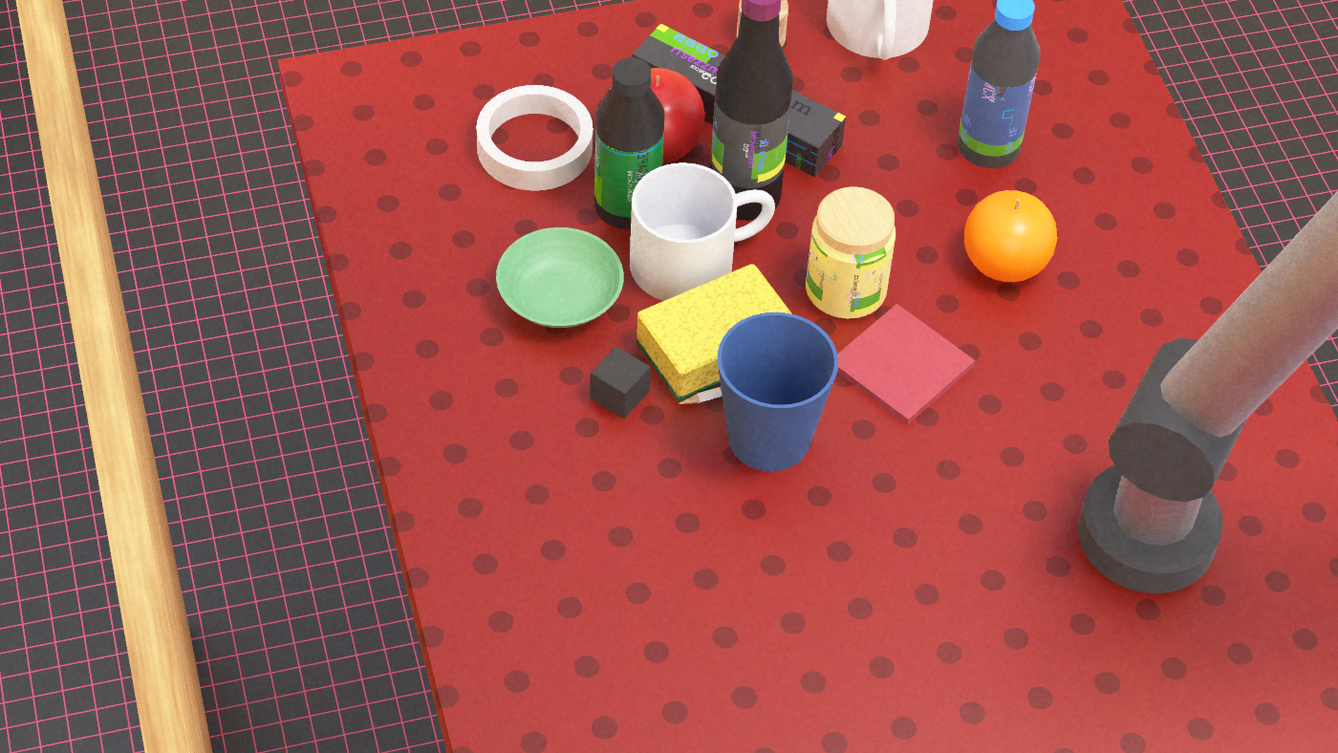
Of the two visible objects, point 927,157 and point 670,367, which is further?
point 927,157

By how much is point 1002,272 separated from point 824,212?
0.160 metres

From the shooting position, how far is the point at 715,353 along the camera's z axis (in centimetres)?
206.3

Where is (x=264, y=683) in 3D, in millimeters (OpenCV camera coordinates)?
(-438, 332, 2907)

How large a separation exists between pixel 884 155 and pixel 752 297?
224 mm

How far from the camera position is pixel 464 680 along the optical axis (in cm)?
192.4

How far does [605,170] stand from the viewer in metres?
2.140

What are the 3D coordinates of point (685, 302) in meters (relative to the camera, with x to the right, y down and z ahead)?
(0.013, -0.058, 2.092)

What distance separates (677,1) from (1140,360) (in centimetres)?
53.1

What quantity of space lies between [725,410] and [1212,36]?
1.744 meters

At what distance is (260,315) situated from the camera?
321.2cm

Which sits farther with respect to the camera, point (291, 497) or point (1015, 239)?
point (291, 497)

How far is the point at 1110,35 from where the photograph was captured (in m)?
2.338

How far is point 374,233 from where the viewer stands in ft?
7.131

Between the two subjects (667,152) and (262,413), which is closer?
(667,152)

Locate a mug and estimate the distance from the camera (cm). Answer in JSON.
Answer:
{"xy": [879, 25], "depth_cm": 228.1}

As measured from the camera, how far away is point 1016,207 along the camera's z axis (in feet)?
6.959

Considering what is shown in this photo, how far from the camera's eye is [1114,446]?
188.9cm
